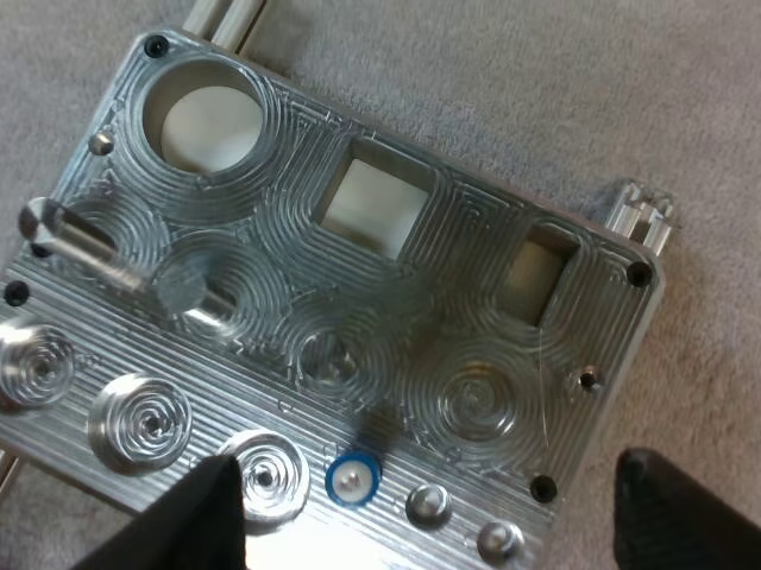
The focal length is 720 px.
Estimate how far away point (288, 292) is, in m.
0.295
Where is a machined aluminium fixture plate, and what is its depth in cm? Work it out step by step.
Pixel: (199, 311)
Endpoints: (25, 210), (578, 468)
Size in the image = √((578 − 25)² + (468 − 210)²) = 610 px
True size ≈ 22.6 cm
Depth = focal length × true size ÷ size in the image = 720 × 22.6 ÷ 610 = 26.7 cm
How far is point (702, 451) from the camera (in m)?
0.344
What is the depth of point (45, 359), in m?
0.292
